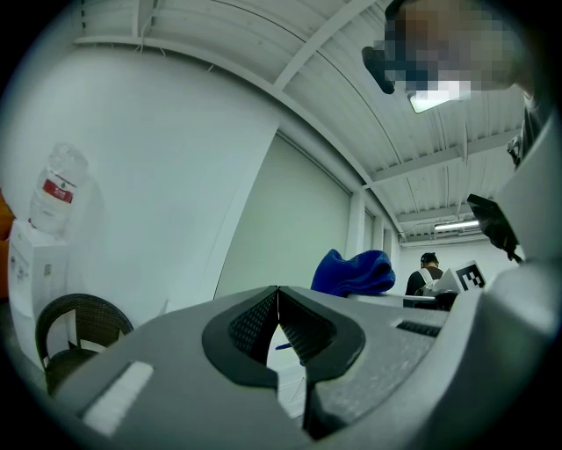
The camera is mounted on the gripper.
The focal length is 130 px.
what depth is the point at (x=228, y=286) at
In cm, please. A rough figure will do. I'd say 96 cm.
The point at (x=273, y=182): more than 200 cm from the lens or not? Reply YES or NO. NO
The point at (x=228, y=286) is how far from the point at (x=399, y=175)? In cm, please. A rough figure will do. They're about 244 cm apart.
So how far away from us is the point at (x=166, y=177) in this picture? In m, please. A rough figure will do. About 0.73 m.
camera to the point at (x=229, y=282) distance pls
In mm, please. Somewhere near 971 mm.
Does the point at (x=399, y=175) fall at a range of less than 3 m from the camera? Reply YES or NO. YES
